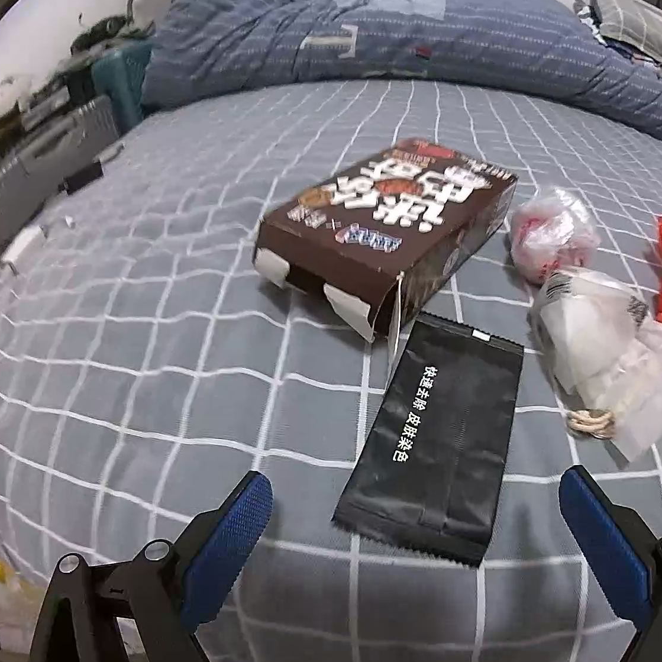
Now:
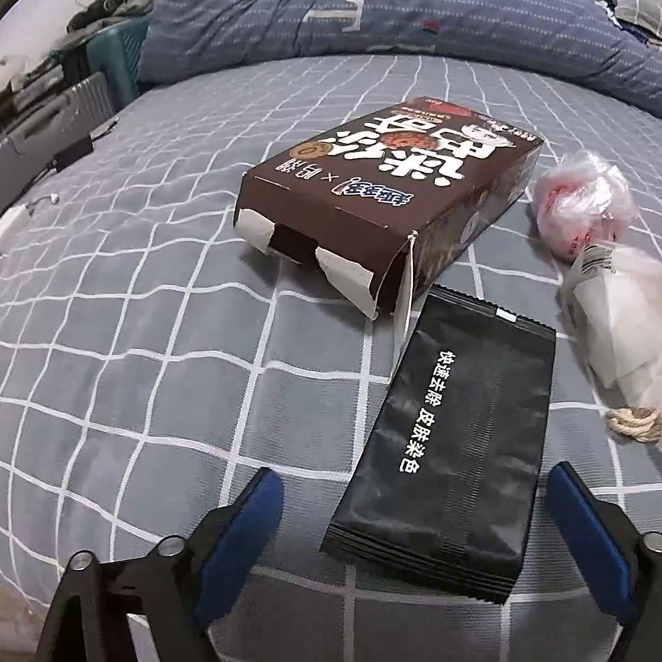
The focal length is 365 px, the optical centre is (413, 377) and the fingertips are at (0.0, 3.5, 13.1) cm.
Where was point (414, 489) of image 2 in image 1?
[404, 474]
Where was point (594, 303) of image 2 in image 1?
[554, 323]
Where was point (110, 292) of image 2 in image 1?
[140, 316]
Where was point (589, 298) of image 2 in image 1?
[551, 319]
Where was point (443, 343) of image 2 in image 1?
[428, 360]
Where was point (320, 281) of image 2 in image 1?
[326, 310]
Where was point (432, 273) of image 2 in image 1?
[419, 301]
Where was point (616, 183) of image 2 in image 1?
[577, 216]
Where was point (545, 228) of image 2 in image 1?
[518, 257]
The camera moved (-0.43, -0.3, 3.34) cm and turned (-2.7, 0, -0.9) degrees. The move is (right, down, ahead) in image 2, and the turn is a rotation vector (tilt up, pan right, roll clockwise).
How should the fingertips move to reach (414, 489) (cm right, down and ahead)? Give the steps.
Match in image 1: (404, 474)
Lens distortion: small
With the camera's turn undone = (404, 474) rotated by (2.7, 0, 0.9) degrees = (403, 456)
Disparity in y = 456 - 489 = -33 px
Pixels from centre = 456 - 377 = 79 px
Depth = (focal length * move down - pixels from centre * move ahead) / disparity = (365 * (-0.3) - 79 * 3.34) / (-33) = (-109.5 - 263.86) / (-33) = -373.36 / (-33) = 11.3 cm
Right of the camera = (x - centre x) * depth / focal length = (414 - 413) * 11.3 / 365 = 0.0 cm
Down from the camera = (y - centre y) * depth / focal length = (489 - 377) * 11.3 / 365 = 3.5 cm
From the fingertips = (right, down, depth) - fingertips = (0.0, 3.5, 11.3) - (0.0, 3.5, 13.1) = (0.0, 0.0, -1.8) cm
Would closing now pinch that exact spot? yes
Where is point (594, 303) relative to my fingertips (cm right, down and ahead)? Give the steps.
Match in image 1: (554, 323)
Lens distortion: too large to triangulate
Depth by eye ≈ 13.9 cm
Right of the camera ≈ 7.7 cm
Down from the camera ≈ -3.1 cm
From the fingertips = (right, down, depth) - fingertips = (7.7, -3.1, 13.9) - (0.0, 3.5, 13.1) = (7.7, -6.6, 0.8) cm
Would closing now pinch that exact spot? no
